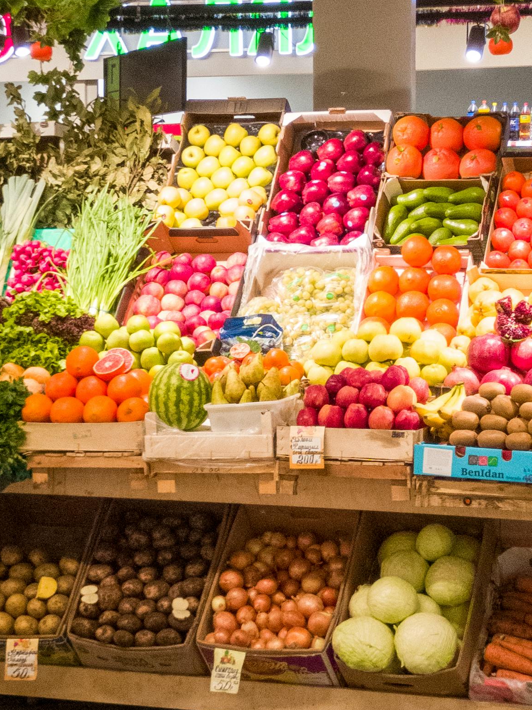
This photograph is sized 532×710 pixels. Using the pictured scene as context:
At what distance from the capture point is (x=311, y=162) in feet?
17.3

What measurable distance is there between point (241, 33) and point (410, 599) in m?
10.5

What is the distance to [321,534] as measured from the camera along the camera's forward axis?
4324 millimetres

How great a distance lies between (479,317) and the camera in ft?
13.8

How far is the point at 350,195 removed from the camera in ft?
16.5

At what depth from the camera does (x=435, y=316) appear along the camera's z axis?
14.1ft

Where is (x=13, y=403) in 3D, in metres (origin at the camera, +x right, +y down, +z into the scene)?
(-0.89, 0.17, 3.97)

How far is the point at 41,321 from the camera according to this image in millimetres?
4491

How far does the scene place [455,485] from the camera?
3.48 m

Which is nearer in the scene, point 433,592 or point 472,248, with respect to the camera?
point 433,592

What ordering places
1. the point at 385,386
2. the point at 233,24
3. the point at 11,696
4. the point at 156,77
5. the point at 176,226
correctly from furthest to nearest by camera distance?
the point at 233,24 → the point at 156,77 → the point at 176,226 → the point at 11,696 → the point at 385,386

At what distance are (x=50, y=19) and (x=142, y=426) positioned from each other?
8.84 ft

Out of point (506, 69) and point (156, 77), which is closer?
point (156, 77)

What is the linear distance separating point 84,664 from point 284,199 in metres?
2.25

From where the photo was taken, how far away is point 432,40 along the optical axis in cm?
1285

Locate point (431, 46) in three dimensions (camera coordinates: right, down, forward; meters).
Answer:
(1.94, -3.60, 12.85)

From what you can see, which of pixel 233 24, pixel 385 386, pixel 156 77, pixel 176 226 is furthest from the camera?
pixel 233 24

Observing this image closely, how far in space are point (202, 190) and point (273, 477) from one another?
2.11 metres

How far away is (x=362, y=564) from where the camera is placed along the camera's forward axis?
4.07 meters

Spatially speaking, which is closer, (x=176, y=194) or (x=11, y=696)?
(x=11, y=696)

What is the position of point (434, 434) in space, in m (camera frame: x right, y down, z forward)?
(0.56, 0.26, 3.62)

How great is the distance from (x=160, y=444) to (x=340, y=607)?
2.83ft

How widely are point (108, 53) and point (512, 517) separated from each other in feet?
37.6
